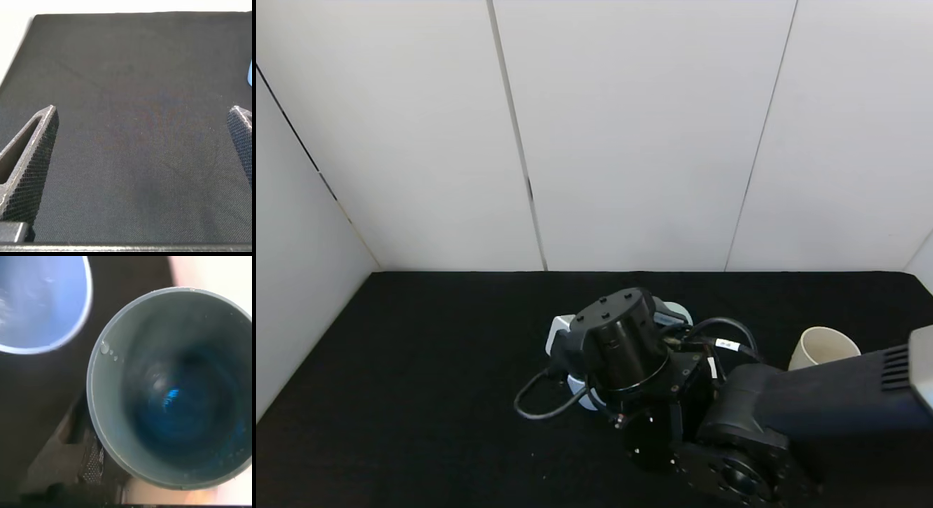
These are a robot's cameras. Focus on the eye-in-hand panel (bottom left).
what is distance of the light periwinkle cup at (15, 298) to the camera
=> From the viewpoint of this photo, the light periwinkle cup at (15, 298) is 178 mm away.
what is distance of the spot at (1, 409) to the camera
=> From the viewpoint of this photo, the spot at (1, 409) is 206 mm away.
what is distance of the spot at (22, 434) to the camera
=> From the viewpoint of this photo, the spot at (22, 434) is 221 mm away.
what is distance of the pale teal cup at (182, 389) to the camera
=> From the viewpoint of this photo, the pale teal cup at (182, 389) is 130 mm away.
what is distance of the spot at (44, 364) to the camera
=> From the viewpoint of this photo, the spot at (44, 364) is 228 mm away.
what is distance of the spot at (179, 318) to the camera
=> From the viewpoint of this photo, the spot at (179, 318) is 91 mm away.
